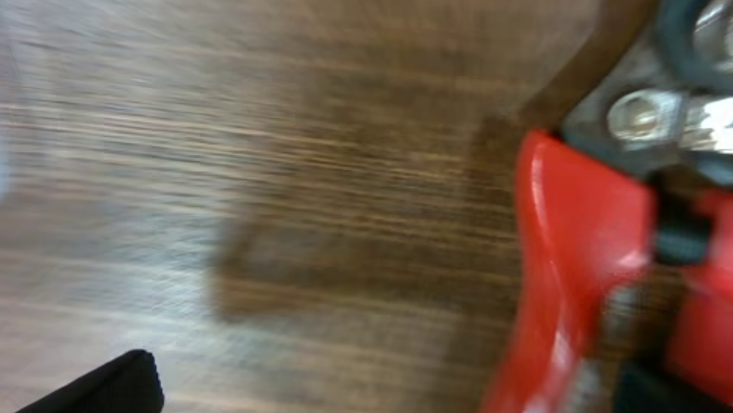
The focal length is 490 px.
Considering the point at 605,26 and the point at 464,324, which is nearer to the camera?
the point at 605,26

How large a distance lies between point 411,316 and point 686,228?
0.05 meters

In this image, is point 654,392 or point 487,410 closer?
point 654,392

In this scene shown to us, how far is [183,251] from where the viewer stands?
10.4cm

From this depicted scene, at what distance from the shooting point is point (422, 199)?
0.305 feet

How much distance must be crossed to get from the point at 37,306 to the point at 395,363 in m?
0.08

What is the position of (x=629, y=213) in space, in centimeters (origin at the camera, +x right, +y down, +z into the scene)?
(4.2, 0.1, 7.5)

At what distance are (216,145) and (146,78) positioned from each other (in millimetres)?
18

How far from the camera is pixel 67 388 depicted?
76 mm

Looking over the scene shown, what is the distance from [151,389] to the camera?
0.10m

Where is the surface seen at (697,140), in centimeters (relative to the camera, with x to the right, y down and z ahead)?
(5.1, -1.0, 7.1)

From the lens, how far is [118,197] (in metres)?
0.10

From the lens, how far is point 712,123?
0.229 feet

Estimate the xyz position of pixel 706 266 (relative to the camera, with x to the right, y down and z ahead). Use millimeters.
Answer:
(56, 10, 76)

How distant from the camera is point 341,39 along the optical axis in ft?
0.28

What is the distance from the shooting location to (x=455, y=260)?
0.10m

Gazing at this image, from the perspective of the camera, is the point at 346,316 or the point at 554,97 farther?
the point at 346,316

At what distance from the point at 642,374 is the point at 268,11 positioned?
0.09 metres

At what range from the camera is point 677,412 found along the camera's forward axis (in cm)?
7.3

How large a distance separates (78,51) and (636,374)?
11.9 cm

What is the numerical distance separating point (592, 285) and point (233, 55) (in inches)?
2.93
